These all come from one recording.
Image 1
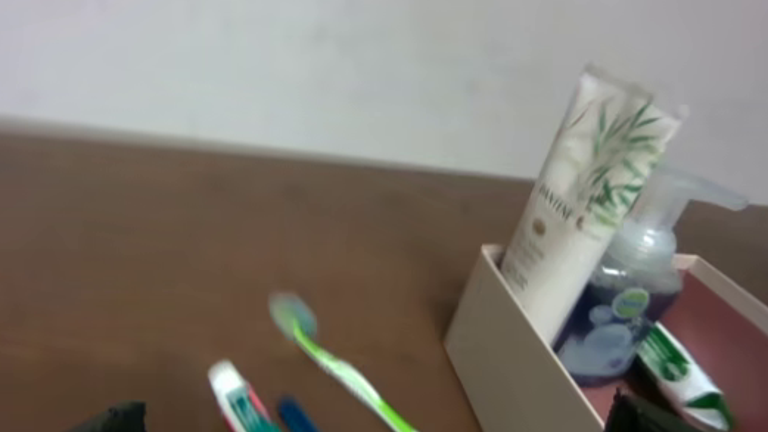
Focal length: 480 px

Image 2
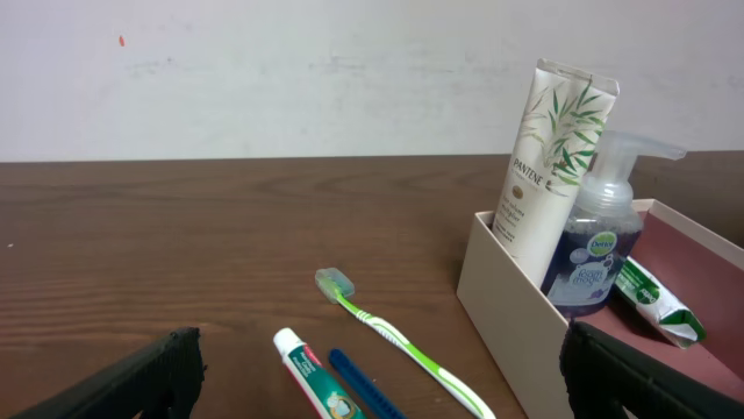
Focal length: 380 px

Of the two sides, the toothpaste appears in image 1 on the right.
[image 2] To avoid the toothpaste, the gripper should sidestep left.
